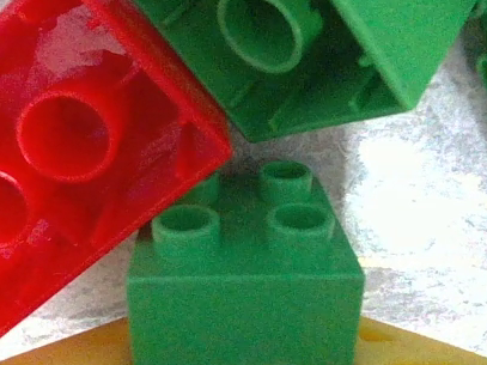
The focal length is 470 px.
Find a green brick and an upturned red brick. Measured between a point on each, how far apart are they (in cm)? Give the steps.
Green brick: at (243, 328), depth ≈ 6.4 cm
Upturned red brick: at (23, 174), depth ≈ 6.5 cm
Gap in the image plane ≈ 3.7 cm
Depth gap = 6.5 - 6.4 = 0.1 cm
Total distance = sqrt(gap in the image plane^2 + depth gap^2) = sqrt(3.7^2 + 0.1^2) = 3.7 cm
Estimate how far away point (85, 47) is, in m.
0.074
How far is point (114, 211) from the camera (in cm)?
7.2
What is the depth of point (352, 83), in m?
0.061
